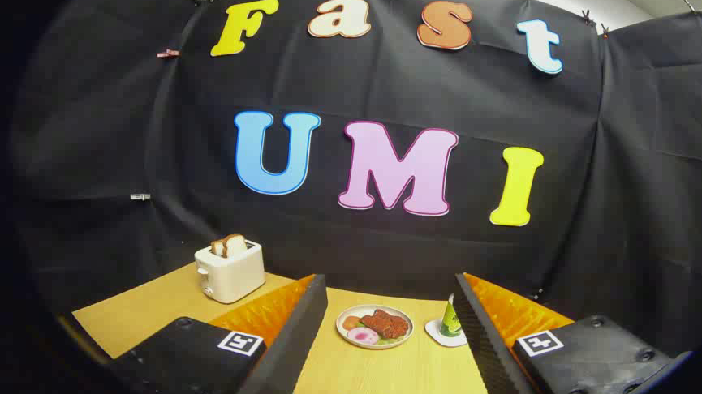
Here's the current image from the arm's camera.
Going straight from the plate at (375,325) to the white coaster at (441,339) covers 17.2 centimetres.
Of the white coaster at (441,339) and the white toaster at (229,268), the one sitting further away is the white toaster.
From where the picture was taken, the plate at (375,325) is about 60.7 centimetres away.
